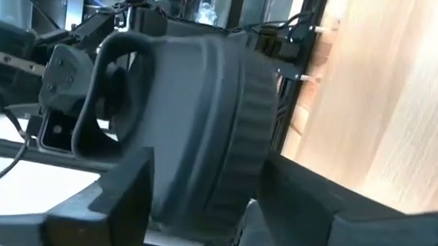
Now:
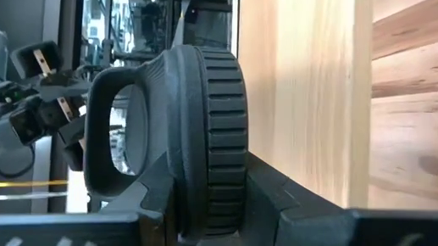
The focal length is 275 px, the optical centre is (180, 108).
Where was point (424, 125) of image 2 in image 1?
out of view
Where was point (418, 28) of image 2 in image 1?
out of view
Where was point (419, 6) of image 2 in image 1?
out of view
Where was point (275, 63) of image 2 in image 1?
[394, 91]
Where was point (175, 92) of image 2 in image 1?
moved
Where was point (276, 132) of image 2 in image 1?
[369, 169]
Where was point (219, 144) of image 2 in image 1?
moved
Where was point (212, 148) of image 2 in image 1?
moved
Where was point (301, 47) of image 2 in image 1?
out of view
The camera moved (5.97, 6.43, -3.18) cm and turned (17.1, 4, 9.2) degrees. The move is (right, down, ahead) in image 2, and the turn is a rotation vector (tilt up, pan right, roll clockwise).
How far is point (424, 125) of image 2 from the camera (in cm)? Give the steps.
Same point in image 1: out of view, so can't triangulate
Depth by eye ≈ 24.9 cm
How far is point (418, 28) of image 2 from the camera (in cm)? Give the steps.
Same point in image 1: out of view, so can't triangulate
Depth by eye ≈ 26.0 cm
